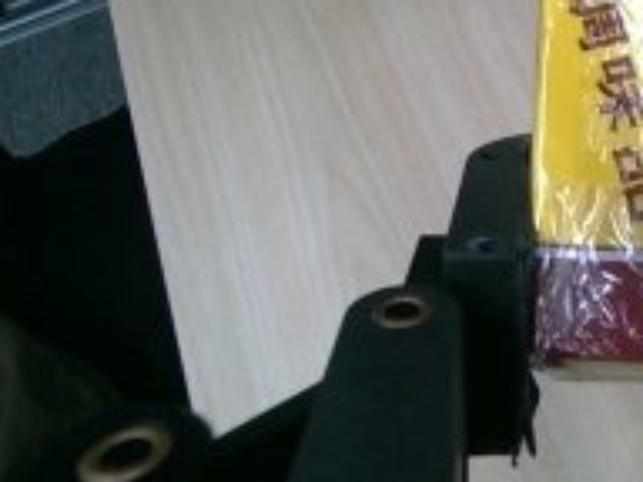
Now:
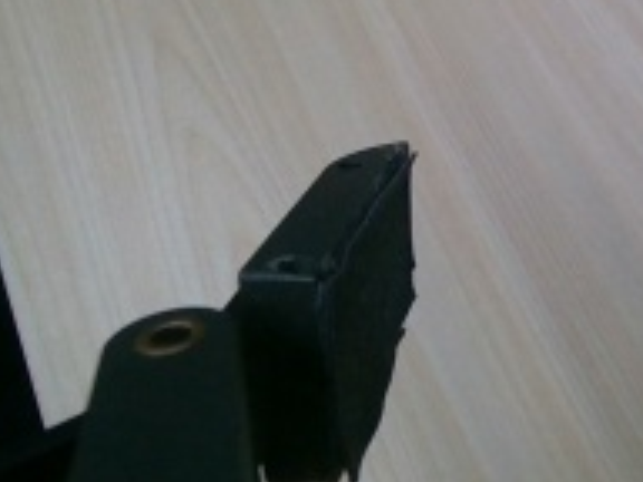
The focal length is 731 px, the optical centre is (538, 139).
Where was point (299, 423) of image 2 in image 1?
on the gripper
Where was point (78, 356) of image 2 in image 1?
out of view
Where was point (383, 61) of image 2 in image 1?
hidden
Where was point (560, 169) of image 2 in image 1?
out of view
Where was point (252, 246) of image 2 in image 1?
hidden
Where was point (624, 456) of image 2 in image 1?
out of view
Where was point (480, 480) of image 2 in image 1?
out of view
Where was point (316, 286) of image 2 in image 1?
on the gripper
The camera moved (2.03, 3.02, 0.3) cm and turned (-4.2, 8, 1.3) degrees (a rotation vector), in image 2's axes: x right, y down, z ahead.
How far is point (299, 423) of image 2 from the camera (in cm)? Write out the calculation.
In image 1: it moves with the camera, so can't triangulate
Estimated depth ≈ 7.2 cm
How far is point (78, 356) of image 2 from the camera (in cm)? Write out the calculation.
In image 1: out of view, so can't triangulate
Estimated depth ≈ 22.0 cm
